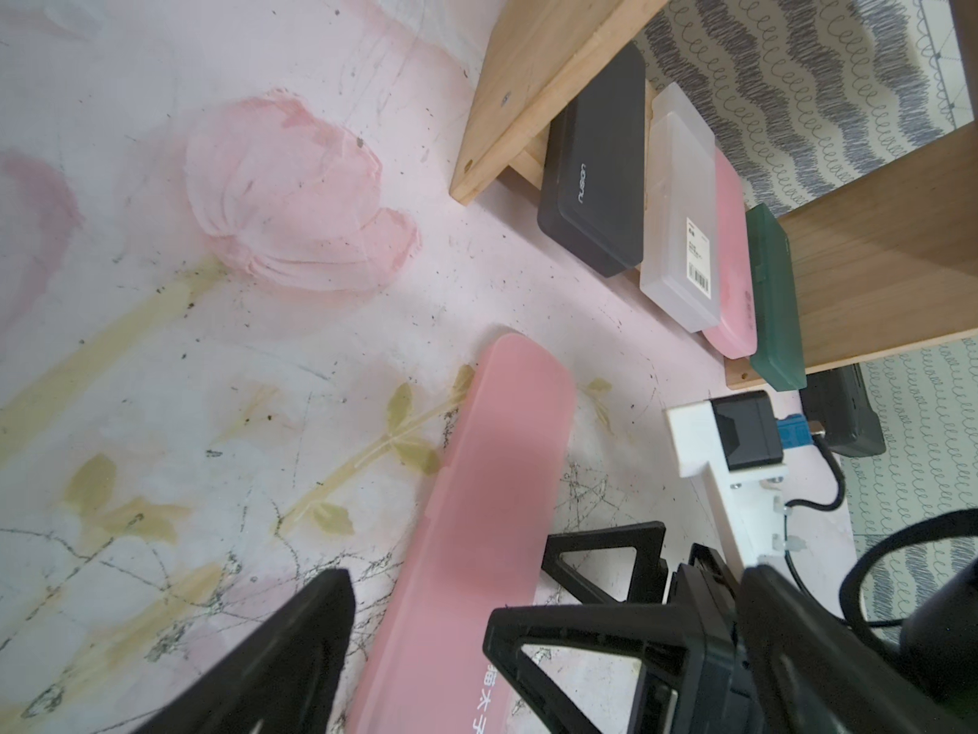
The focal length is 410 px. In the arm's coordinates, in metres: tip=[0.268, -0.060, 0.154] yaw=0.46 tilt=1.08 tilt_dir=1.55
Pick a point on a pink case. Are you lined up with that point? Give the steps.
Pink case: pixel (429, 686)
Going straight down, the gripper lands at: (352, 575)
Offset right in the image ≈ 0.043 m
Offset up in the image ≈ -0.046 m
Image right, in the arm's axes = (cos(yaw), sin(yaw)) = (cos(0.46), sin(0.46)) = (0.896, 0.444)
Image up, in the arm's axes = (-sin(yaw), cos(yaw)) = (-0.444, 0.896)
Move = offset right · image right + offset up · image up = 0.043 · (0.896, 0.444) + (-0.046) · (-0.444, 0.896) = (0.059, -0.022) m
Target = tip + move = (0.268, -0.060) + (0.059, -0.022) = (0.327, -0.082) m
Length of the move = √(0.059² + (-0.022)²) = 0.063 m
Lined up (within 0.02 m)? 0.063 ≥ 0.02, so no
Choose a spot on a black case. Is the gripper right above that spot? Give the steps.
Black case: pixel (596, 131)
Going straight down, the gripper lands at: (352, 575)
Offset right in the image ≈ 0.072 m
Offset up in the image ≈ 0.232 m
Image right, in the arm's axes = (cos(yaw), sin(yaw)) = (cos(0.46), sin(0.46)) = (0.896, 0.444)
Image up, in the arm's axes = (-sin(yaw), cos(yaw)) = (-0.444, 0.896)
Move = offset right · image right + offset up · image up = 0.072 · (0.896, 0.444) + 0.232 · (-0.444, 0.896) = (-0.038, 0.240) m
Target = tip + move = (0.268, -0.060) + (-0.038, 0.240) = (0.230, 0.180) m
Length of the move = √((-0.038)² + 0.240²) = 0.243 m
Lined up (within 0.02 m)? 0.243 ≥ 0.02, so no
